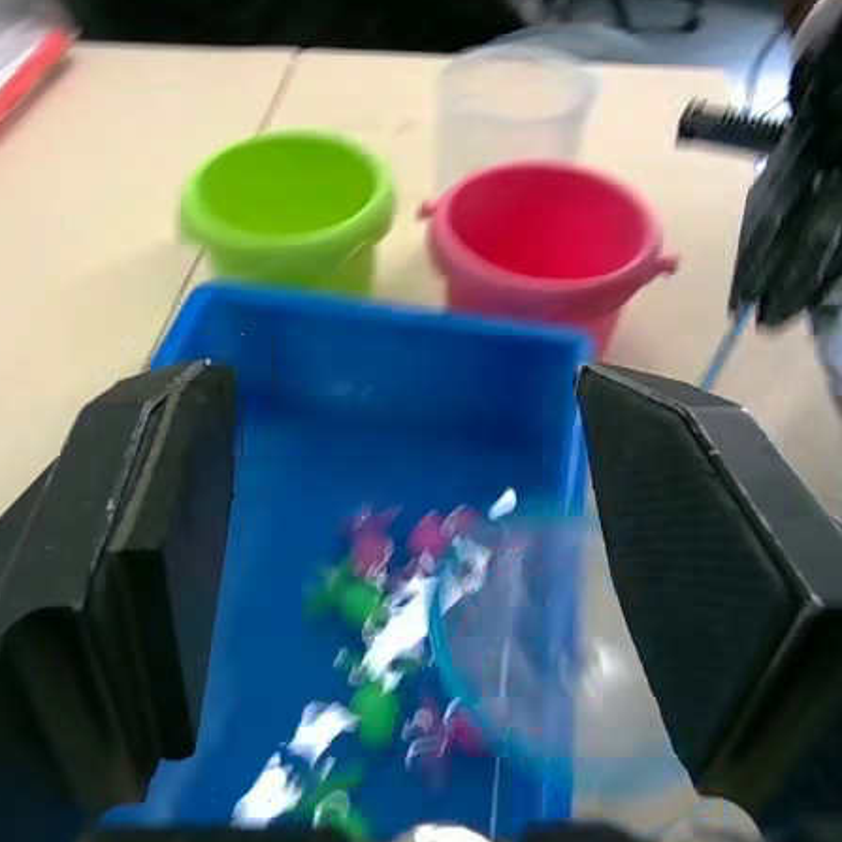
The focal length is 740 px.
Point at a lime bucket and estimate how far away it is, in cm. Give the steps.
Pixel: (321, 189)
Opposite edges: (183, 194), (391, 220)
Size in the image = sqrt((391 - 183)**2 + (220 - 194)**2) = 210 px
True size ~ 11.2 cm
Distance = focal length * true size / size in the image = 740 * 11.2 / 210 = 39.5 cm
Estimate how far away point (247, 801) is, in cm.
26.8
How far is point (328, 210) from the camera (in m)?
0.435
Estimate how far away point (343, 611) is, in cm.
31.5
